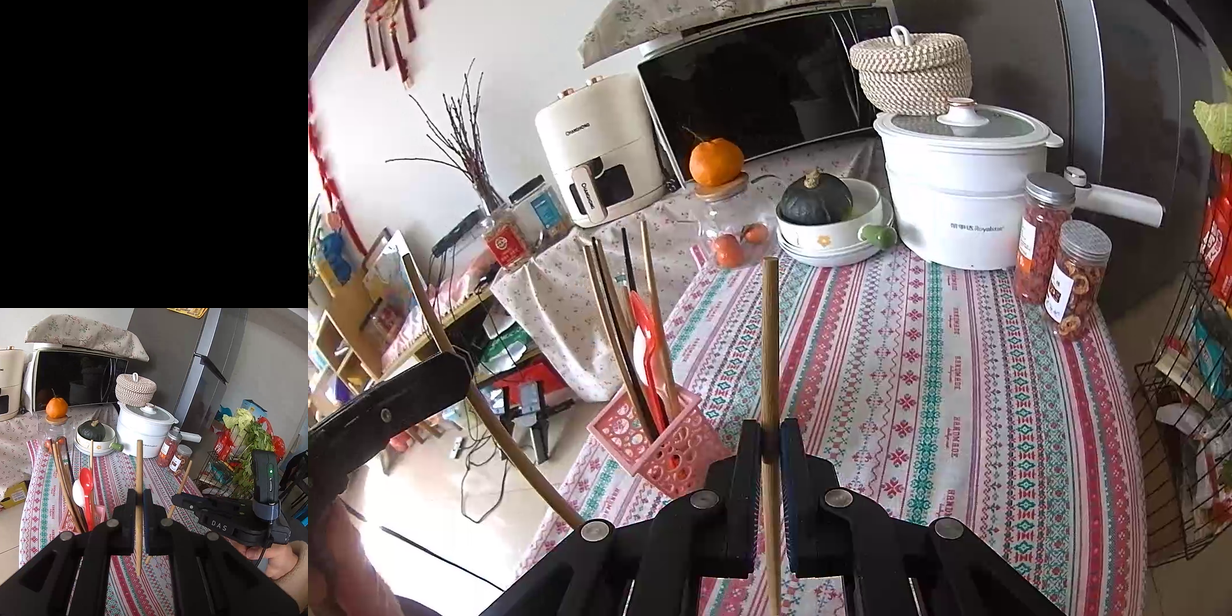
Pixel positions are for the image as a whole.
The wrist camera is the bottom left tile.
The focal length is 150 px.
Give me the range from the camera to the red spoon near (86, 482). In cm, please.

24.2

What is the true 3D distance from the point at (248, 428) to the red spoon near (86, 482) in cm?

54.5

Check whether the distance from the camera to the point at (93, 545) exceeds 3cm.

yes

